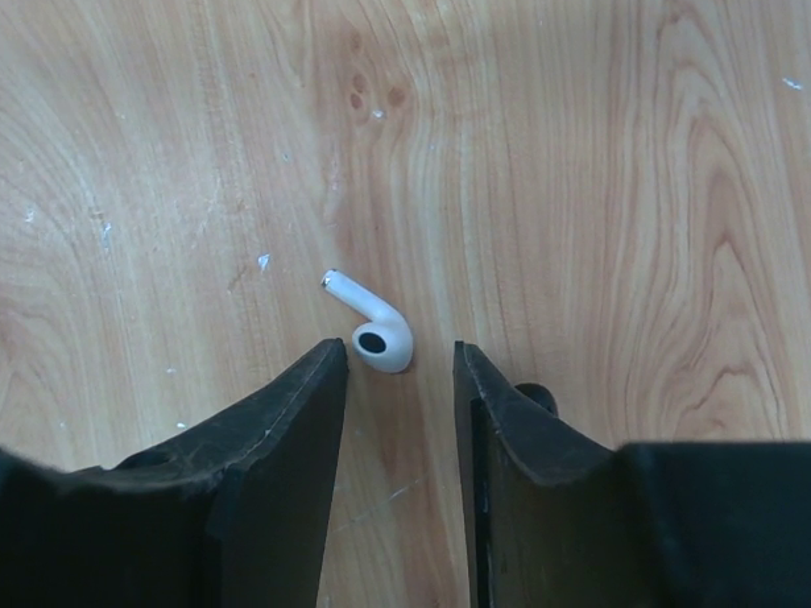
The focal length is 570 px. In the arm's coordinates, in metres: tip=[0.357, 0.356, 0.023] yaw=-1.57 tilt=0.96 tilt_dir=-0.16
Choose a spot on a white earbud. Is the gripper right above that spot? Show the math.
White earbud: at (381, 336)
Where the gripper would land: (395, 356)
Gap right in the picture ≈ -0.003 m
Gap up in the picture ≈ 0.005 m
Picture right, in the arm's axes = (cos(yaw), sin(yaw)) = (cos(-1.57), sin(-1.57)) = (0.001, -1.000)
Picture up, in the arm's axes = (-sin(yaw), cos(yaw)) = (1.000, 0.001)
Move = gap right × picture right + gap up × picture up = -0.003 × (0.001, -1.000) + 0.005 × (1.000, 0.001) = (0.005, 0.003) m
New position = tip + move = (0.357, 0.356) + (0.005, 0.003) = (0.362, 0.359) m
Distance to move = √(0.005² + 0.003²) = 0.006 m
Lined up (within 0.02 m)? 0.006 < 0.02, so yes
